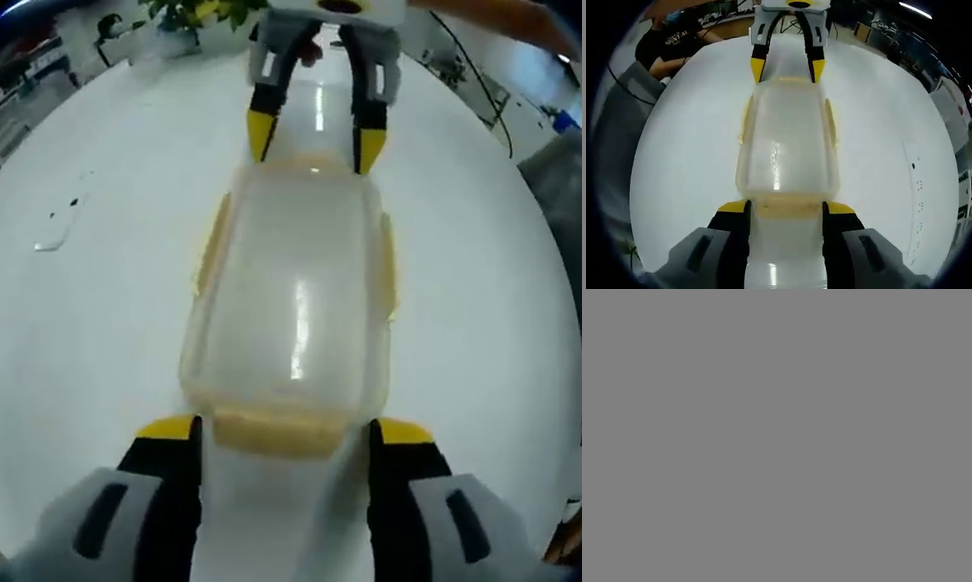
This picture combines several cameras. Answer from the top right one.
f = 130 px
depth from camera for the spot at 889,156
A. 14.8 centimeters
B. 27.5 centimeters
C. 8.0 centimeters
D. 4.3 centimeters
A
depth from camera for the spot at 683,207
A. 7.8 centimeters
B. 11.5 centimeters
B
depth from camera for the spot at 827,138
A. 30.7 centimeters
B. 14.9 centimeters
B
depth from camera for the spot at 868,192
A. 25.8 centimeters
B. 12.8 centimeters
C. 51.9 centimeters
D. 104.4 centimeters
B
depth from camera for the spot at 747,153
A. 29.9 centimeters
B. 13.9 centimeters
B
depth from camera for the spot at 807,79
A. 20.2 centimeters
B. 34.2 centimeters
A
